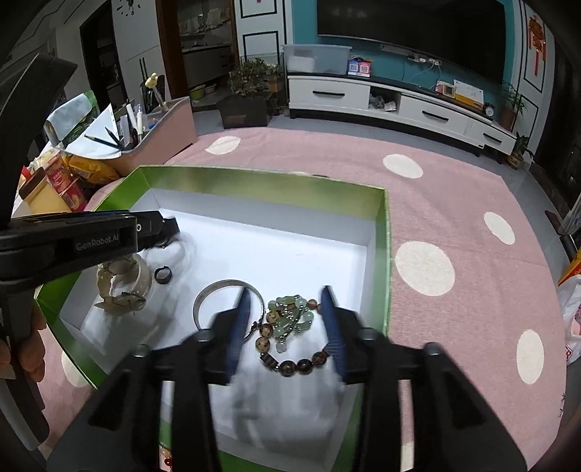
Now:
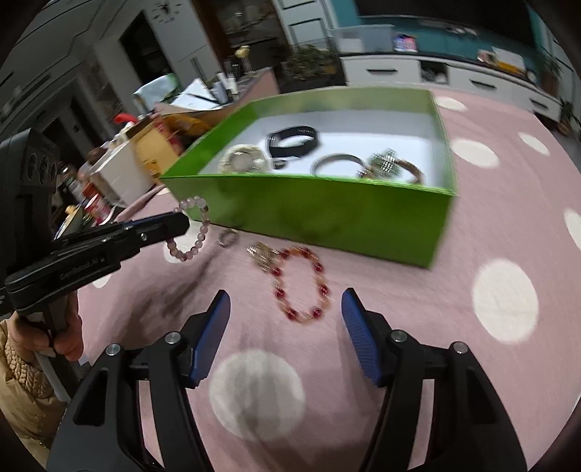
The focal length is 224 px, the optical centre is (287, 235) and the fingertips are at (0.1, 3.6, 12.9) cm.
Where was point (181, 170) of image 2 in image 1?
[48, 298]
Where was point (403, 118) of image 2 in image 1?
[334, 220]
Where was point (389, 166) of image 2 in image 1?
[294, 316]
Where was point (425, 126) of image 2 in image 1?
[366, 233]
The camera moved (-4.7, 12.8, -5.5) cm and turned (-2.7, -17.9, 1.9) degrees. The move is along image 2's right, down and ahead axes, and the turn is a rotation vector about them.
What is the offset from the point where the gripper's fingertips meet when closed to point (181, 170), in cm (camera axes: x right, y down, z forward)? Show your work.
In image 1: (48, 298)
Lens distortion: too large to triangulate
Depth by eye ≈ 24.4 cm
Right of the camera ≈ -12.9 cm
Down from the camera ≈ -8.0 cm
Offset = (right, down, depth) − fingertips = (-12.9, -8.0, 24.4) − (0.1, 3.6, 12.9) = (-13.0, -11.6, 11.5) cm
Is that point where the fingertips would close? no
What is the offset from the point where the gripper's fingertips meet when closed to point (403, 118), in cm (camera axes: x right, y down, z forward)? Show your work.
In image 1: (334, 220)
Lens distortion: too large to triangulate
Depth by eye ≈ 23.2 cm
Right of the camera ≈ 15.0 cm
Down from the camera ≈ -15.2 cm
Offset = (right, down, depth) − fingertips = (15.0, -15.2, 23.2) − (0.1, 3.6, 12.9) = (14.9, -18.8, 10.3) cm
Is that point where the fingertips would close? no
